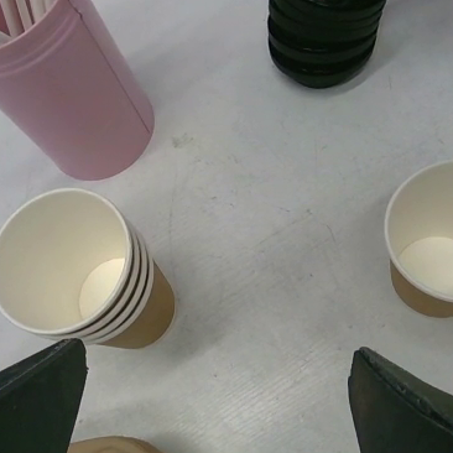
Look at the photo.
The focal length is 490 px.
- Should someone push the pink cup rightward, as the camera sees it, to bring it within the gripper's reach?
A: no
B: yes
- B: yes
- To centre the pink cup in the photo, should the pink cup be slid left or right, as seen from the camera?
A: right
B: left
- A: right
